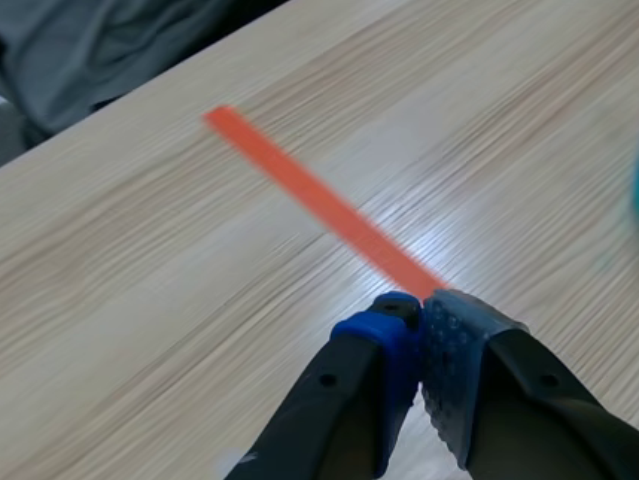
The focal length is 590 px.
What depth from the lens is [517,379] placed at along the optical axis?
0.284ft

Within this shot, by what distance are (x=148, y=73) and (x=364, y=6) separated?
0.997ft

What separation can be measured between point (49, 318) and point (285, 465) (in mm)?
298

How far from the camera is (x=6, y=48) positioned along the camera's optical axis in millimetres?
712

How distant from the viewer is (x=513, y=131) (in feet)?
1.20

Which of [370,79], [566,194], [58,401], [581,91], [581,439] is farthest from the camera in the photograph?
[370,79]

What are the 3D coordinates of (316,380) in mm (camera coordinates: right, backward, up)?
(0, -90, -22)

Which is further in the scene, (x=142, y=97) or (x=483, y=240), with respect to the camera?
(x=142, y=97)

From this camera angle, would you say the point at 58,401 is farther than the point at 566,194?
No

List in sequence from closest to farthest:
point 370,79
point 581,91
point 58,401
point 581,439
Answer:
point 581,439
point 58,401
point 581,91
point 370,79

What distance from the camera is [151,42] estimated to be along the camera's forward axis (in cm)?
67.1

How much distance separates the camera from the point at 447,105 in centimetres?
38.7

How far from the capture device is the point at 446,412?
114 millimetres

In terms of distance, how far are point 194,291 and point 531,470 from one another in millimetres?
265

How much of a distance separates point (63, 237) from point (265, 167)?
12.8 centimetres

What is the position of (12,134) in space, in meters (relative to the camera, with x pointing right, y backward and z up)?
(-0.461, -0.944, 0.156)

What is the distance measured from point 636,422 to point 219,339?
0.21m

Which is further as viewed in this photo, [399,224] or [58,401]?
[399,224]

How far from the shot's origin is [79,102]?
2.229 feet

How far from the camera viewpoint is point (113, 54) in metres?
0.66

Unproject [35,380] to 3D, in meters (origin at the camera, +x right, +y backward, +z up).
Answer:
(-0.146, -0.309, -0.073)

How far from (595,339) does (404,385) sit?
19.9cm

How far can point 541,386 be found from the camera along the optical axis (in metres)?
0.09
